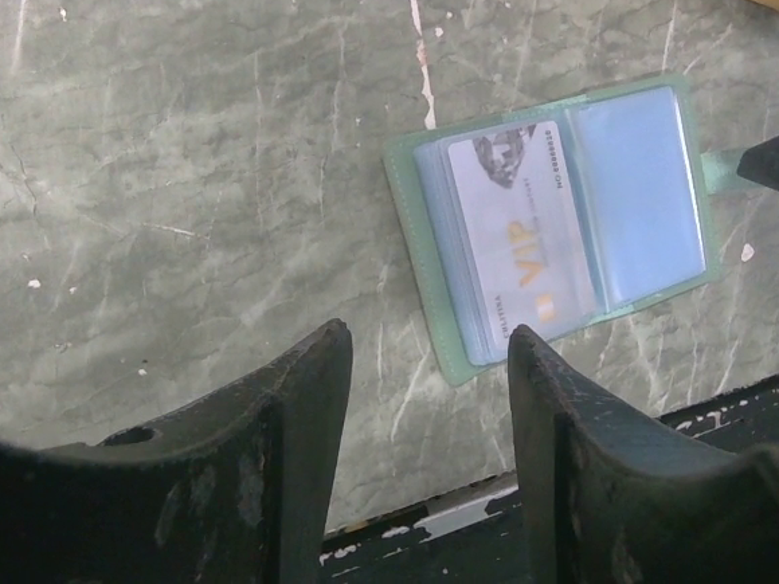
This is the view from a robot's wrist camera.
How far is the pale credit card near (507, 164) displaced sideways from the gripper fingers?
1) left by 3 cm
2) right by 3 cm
2
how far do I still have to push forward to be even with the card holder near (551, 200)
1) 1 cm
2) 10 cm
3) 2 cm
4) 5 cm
2
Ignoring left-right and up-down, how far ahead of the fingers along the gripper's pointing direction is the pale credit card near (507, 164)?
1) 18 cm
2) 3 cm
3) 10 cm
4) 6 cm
3
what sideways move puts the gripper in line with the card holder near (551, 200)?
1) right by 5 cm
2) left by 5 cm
1
